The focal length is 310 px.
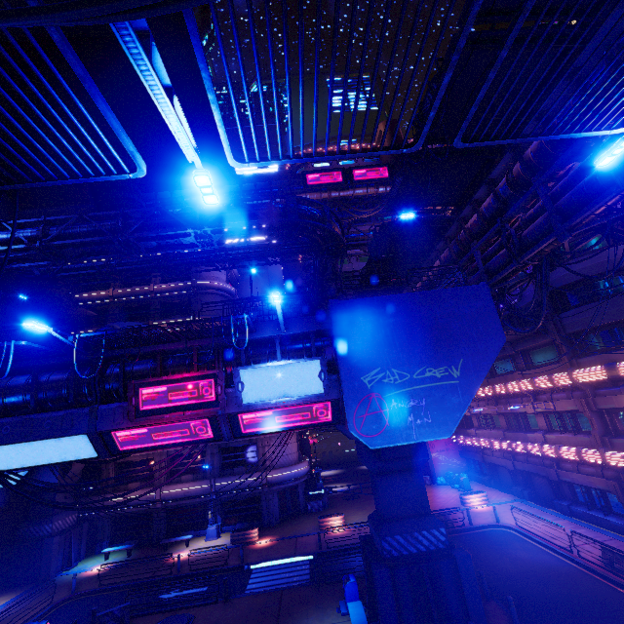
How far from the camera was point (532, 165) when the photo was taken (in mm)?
12773

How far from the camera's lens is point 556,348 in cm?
2147

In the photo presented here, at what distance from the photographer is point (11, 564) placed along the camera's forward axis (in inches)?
934

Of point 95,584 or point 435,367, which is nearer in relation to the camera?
point 435,367

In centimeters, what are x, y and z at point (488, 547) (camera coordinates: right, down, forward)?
(1100, 1463, 1939)

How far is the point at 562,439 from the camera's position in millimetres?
21688

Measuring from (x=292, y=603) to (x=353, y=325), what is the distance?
14875 millimetres

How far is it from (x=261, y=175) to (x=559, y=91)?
6033 centimetres

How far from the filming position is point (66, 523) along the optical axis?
86.5 ft

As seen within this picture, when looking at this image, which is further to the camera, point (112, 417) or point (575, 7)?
point (112, 417)

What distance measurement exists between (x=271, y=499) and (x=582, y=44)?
1373 inches

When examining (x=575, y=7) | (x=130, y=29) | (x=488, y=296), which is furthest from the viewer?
(x=488, y=296)

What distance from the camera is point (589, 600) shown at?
13500 millimetres

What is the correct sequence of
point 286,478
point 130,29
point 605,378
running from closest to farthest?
point 130,29 < point 605,378 < point 286,478

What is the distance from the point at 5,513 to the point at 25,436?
21160 millimetres

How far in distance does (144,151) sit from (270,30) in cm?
8024

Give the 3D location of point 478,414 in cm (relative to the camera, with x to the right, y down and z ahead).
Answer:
(1752, 1084, 3288)

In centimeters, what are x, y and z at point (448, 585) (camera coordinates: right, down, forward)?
(546, 1097, 1252)

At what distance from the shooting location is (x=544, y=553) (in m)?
17.8

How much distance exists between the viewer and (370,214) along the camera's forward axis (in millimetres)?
53031

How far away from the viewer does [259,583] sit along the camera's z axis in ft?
62.1

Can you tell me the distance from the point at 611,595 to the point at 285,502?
78.4ft

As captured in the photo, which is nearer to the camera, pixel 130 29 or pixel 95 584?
pixel 130 29
